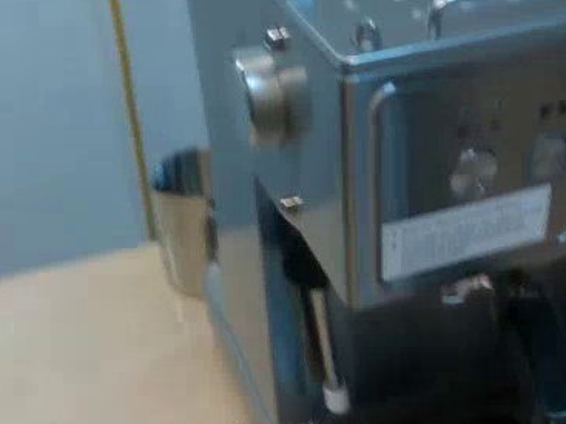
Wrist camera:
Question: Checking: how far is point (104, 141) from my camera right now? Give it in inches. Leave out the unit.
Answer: 49.0

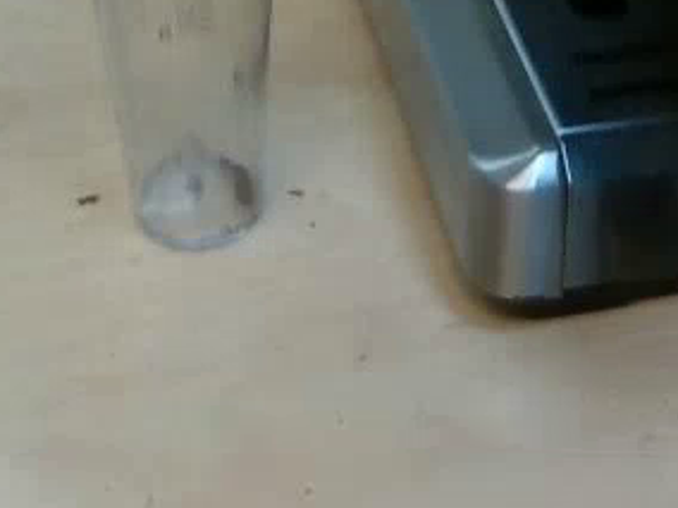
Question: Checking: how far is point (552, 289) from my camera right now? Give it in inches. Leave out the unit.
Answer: 16.0

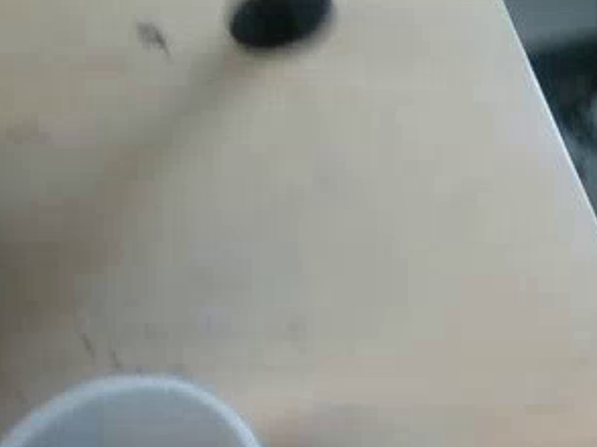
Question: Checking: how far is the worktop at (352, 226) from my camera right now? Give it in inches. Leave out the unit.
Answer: 19.8

